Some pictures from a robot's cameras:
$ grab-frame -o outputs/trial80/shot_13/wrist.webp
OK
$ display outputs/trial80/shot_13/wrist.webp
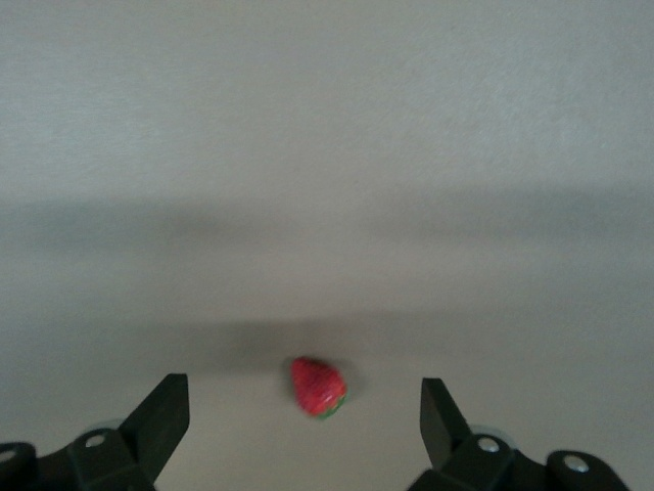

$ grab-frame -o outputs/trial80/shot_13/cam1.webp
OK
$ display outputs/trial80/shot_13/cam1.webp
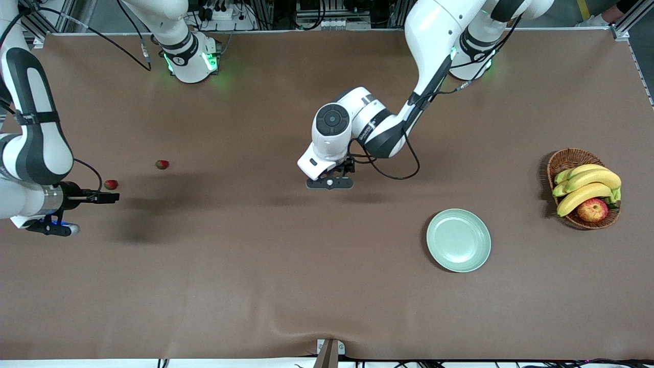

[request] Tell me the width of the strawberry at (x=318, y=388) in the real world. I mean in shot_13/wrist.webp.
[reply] about 0.030 m
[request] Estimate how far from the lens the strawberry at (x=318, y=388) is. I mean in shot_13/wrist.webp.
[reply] about 0.230 m
